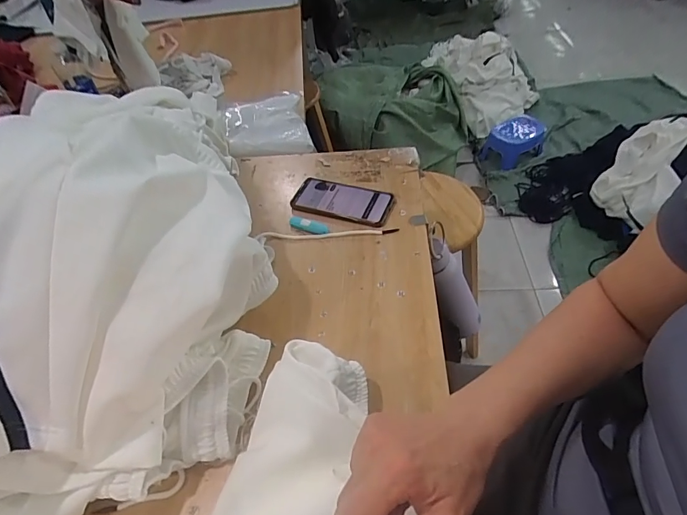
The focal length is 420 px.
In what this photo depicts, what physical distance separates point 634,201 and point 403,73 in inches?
39.18

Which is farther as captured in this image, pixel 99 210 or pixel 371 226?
pixel 371 226

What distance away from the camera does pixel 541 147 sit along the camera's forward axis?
1902 mm

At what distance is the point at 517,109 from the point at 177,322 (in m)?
2.025

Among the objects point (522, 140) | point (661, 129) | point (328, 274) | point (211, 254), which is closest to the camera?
point (211, 254)

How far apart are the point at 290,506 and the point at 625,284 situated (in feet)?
1.098

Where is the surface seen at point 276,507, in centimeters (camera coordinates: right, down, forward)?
(-6.0, 22.4, 38.1)

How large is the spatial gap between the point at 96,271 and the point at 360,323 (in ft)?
1.024

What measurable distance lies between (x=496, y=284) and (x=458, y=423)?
1291 mm

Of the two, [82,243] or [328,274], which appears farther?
[328,274]

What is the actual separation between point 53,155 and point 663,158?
173.3 cm

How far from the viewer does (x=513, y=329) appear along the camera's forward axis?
1.347 meters

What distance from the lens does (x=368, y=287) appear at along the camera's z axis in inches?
23.43

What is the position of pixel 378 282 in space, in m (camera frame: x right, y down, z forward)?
(0.050, 0.035, 0.598)

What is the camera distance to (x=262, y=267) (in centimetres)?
51.6

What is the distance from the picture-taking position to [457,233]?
3.069 ft

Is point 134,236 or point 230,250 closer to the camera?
point 134,236

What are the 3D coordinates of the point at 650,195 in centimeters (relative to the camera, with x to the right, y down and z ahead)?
(103.6, -21.0, 143.1)

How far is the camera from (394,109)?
1.617m

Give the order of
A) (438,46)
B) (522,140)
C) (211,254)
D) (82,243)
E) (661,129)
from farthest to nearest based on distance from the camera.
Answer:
(438,46)
(522,140)
(661,129)
(211,254)
(82,243)

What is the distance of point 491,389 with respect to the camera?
31.9 cm

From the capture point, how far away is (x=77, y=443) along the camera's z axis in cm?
37.2

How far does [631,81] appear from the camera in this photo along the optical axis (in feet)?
6.747
